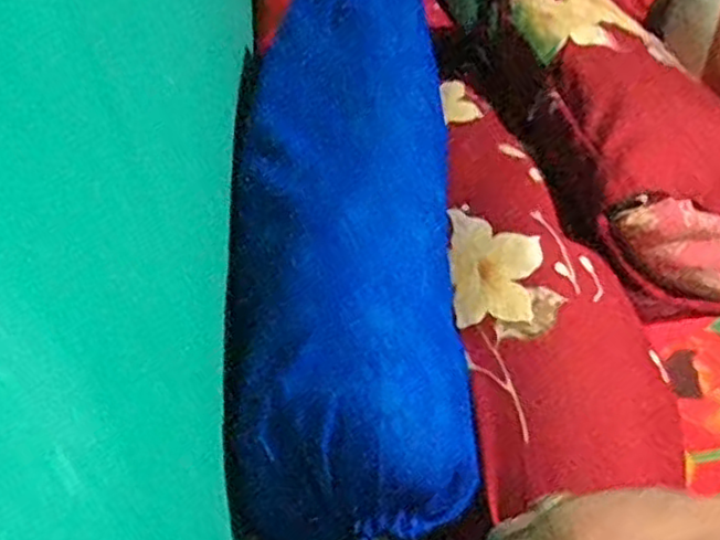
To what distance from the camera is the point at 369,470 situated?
0.504 meters

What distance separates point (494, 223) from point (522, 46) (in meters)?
0.266

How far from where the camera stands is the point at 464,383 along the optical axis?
579 mm

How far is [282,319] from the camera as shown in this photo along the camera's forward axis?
22.81 inches

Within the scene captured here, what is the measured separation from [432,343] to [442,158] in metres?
0.261

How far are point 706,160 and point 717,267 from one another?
0.109m

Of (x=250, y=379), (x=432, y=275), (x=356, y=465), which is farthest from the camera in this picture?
(x=432, y=275)

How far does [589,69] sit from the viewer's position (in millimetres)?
749

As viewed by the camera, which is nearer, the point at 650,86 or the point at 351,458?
the point at 351,458

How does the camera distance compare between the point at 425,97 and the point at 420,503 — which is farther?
the point at 425,97

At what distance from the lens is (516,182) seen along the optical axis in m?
0.734

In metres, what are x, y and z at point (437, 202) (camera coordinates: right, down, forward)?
(0.073, -0.062, 0.703)

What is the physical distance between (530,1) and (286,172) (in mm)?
354

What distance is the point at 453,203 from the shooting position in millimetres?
747

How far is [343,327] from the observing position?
540mm

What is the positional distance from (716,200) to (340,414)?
1.553ft

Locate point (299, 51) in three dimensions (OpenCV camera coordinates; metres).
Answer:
(-0.074, -0.268, 0.933)

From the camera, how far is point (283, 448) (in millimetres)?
538

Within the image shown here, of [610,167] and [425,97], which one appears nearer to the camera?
[610,167]

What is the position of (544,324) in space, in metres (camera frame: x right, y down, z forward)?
(0.154, 0.046, 0.618)

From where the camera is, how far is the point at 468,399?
57.6 cm

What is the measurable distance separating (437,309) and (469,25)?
542 mm

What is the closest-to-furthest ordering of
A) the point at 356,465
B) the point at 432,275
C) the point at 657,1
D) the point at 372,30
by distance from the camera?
the point at 356,465, the point at 432,275, the point at 372,30, the point at 657,1
